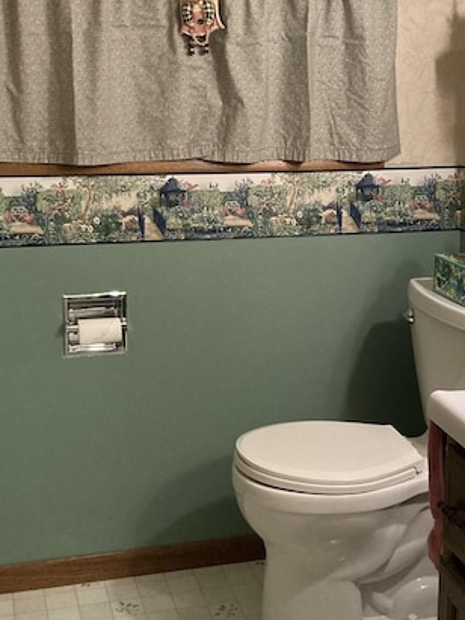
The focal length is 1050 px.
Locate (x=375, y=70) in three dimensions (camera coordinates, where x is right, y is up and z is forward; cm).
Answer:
(39, 65, 282)

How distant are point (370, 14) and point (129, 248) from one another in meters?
0.91

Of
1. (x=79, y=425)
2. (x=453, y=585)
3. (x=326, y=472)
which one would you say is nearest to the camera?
(x=453, y=585)

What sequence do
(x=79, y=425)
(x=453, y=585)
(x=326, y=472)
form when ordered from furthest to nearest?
(x=79, y=425) → (x=326, y=472) → (x=453, y=585)

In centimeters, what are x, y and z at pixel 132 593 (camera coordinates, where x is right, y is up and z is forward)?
(-27, -76, 291)

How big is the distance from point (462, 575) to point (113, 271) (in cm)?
136

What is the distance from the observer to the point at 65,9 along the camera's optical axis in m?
2.61

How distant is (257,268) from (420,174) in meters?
0.55

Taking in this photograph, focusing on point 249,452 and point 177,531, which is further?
point 177,531

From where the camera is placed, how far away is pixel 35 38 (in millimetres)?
2618

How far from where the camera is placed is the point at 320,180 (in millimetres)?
2899

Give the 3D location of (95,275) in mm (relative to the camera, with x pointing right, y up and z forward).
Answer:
(-362, 91, 2808)

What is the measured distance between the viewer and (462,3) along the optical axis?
9.56 ft

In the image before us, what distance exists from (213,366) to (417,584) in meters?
0.79

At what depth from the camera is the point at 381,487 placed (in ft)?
7.95

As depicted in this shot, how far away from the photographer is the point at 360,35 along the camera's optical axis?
2788 millimetres

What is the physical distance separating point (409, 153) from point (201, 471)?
107 cm

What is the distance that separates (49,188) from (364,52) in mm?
916

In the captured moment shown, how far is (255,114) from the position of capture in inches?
109

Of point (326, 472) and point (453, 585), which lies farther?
point (326, 472)

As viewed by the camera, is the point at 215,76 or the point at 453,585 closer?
the point at 453,585

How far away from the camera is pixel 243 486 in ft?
8.23

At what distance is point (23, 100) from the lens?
2644 mm
